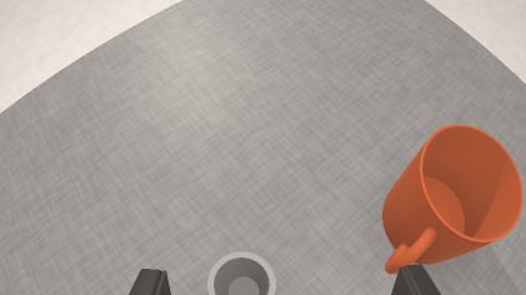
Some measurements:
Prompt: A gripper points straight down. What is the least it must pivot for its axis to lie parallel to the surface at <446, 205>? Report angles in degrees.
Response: 90

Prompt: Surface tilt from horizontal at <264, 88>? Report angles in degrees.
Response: 0

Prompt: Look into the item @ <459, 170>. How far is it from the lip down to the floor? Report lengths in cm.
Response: 9

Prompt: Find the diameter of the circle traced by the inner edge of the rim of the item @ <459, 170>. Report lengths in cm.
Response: 9

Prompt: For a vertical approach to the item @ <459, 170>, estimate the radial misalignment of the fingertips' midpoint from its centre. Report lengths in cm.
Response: 18

